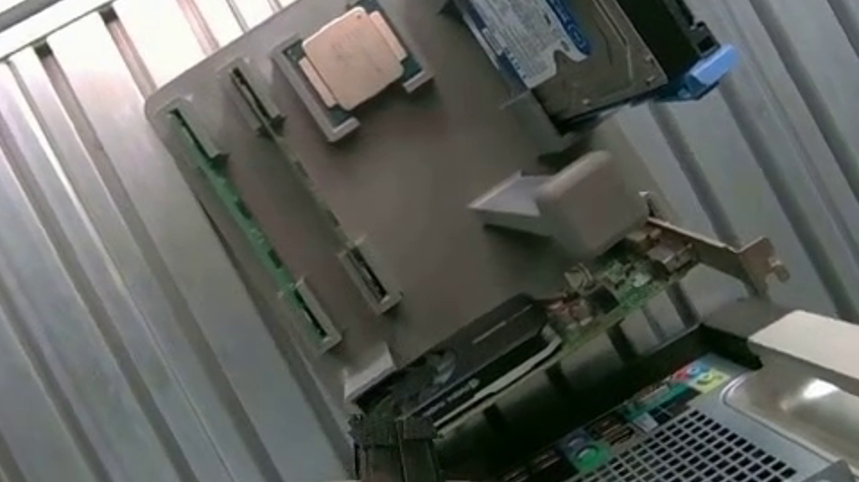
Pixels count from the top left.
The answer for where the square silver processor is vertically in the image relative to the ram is up.
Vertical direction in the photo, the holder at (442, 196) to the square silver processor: up.
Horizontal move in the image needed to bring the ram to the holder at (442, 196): right.
